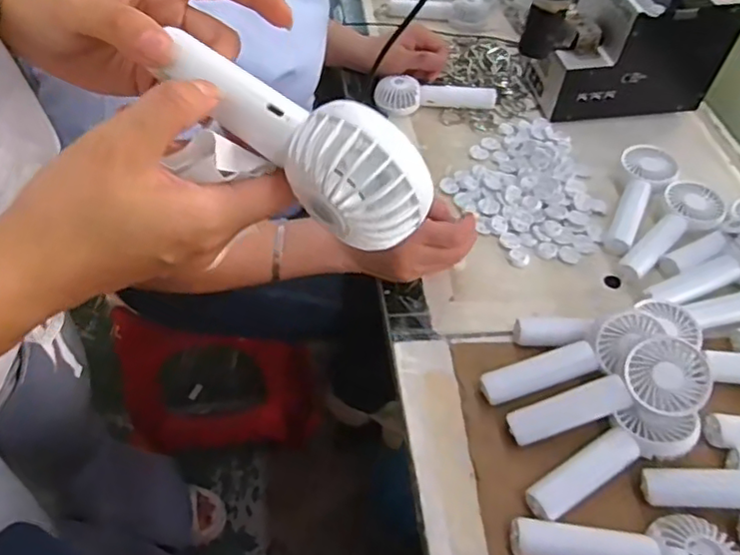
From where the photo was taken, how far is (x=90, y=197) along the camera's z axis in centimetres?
19.4

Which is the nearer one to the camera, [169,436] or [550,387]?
[550,387]

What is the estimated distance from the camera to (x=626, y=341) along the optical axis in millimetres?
483

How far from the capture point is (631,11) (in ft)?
2.050

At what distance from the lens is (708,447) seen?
0.497m

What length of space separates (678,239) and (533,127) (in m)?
0.208

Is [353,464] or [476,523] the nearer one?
[476,523]

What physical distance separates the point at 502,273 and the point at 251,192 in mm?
399

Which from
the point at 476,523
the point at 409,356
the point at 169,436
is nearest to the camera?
the point at 476,523

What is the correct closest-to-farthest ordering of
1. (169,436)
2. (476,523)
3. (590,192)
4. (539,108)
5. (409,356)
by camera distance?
(476,523) < (409,356) < (590,192) < (539,108) < (169,436)

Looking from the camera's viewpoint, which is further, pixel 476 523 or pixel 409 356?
pixel 409 356

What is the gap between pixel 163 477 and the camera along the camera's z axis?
1012mm

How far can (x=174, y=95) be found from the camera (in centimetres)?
20.4

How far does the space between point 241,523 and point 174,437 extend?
0.673 feet

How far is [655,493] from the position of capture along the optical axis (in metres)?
0.460

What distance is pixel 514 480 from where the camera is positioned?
46.4cm

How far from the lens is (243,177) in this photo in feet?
0.746

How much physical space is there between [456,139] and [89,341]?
0.996 meters

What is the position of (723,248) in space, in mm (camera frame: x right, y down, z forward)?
(324, -31, 583)

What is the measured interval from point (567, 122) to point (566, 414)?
392 mm

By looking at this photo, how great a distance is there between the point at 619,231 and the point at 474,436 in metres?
0.266

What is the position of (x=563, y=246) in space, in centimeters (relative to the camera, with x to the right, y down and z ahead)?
(18.9, -3.4, 60.7)

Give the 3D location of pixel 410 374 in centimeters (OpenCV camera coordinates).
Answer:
(3.2, 8.0, 51.0)
